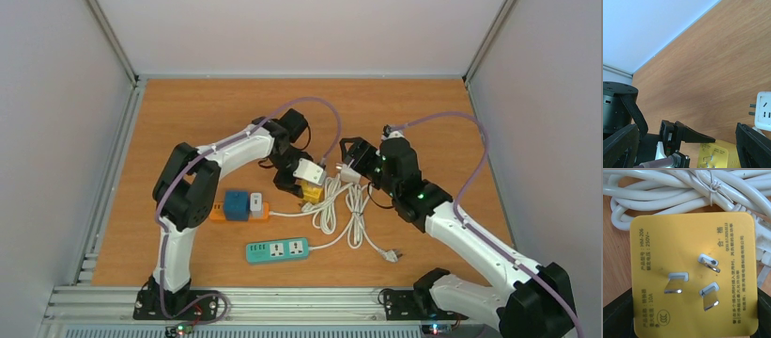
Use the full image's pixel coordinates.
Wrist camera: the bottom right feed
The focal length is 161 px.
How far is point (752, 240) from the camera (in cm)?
7.3
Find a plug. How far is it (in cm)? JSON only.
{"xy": [691, 272], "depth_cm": 7.2}
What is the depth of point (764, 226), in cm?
10.6
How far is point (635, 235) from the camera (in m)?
0.07
